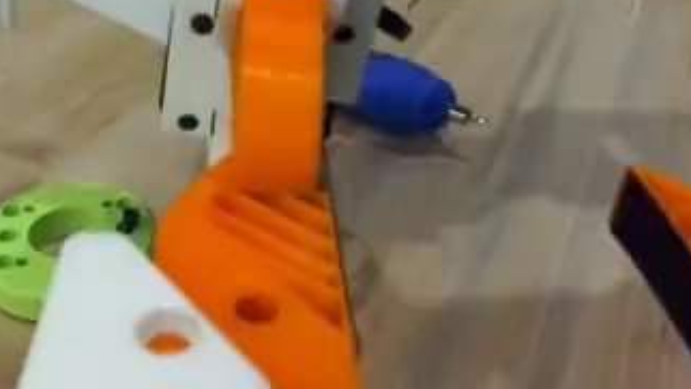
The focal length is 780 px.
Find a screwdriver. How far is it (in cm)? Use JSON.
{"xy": [406, 104], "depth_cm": 48.9}
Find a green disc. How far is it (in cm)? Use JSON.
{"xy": [24, 231], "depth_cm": 38.9}
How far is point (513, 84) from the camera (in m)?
0.58
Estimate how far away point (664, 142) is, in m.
0.52
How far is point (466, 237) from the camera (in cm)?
43.3
